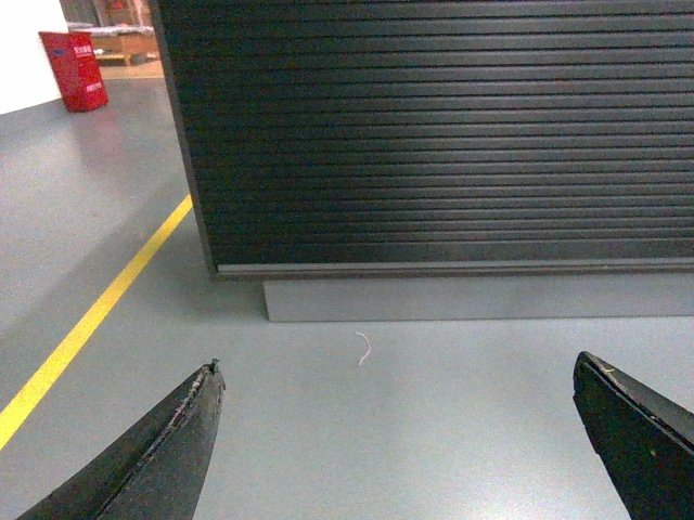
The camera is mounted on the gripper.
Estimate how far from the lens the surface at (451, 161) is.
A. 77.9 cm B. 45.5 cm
A. 77.9 cm
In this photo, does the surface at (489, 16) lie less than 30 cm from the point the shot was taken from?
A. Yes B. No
B. No
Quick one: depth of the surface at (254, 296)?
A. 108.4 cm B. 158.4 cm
A. 108.4 cm
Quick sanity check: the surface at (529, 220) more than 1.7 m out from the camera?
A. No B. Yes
A. No
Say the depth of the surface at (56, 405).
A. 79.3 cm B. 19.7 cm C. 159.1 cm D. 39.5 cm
A. 79.3 cm
